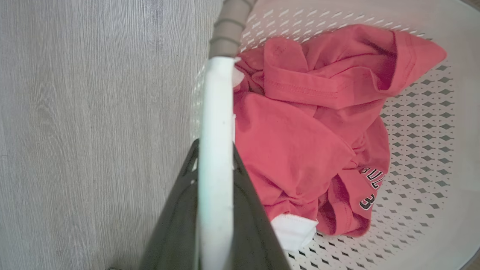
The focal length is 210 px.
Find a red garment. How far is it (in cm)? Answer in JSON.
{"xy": [317, 85], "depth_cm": 17.3}
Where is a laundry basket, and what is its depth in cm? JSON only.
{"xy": [428, 239], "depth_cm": 18.1}
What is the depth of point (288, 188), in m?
0.170
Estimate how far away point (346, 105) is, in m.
0.181
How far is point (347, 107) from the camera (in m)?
0.182
